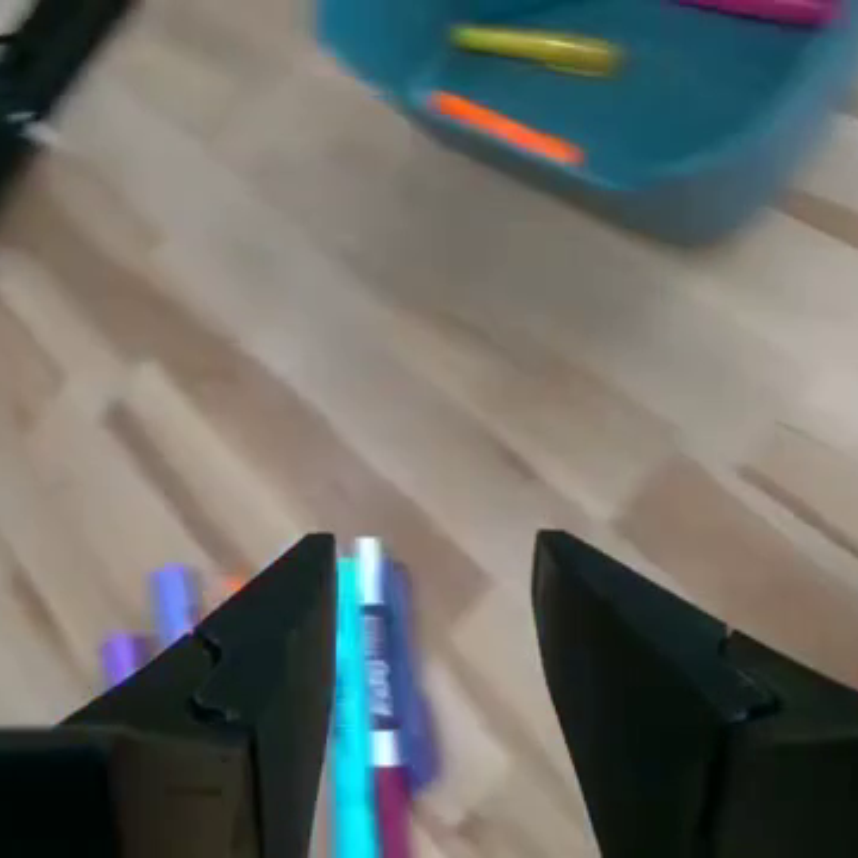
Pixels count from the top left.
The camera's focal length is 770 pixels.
Getting the marker seen at (x=389, y=773) to the blue bin seen at (x=692, y=129) means moving it which way on screen, right or left?
Answer: right
Going by the picture alone, is the blue bin seen at (x=692, y=129) up or down from the marker seen at (x=389, y=773)? One word.
Answer: up
i'm wondering: would 10 centimeters forward leave the fingertips short of the blue bin seen at (x=692, y=129)? Write 1 for yes and 0 for no.
Answer: 1
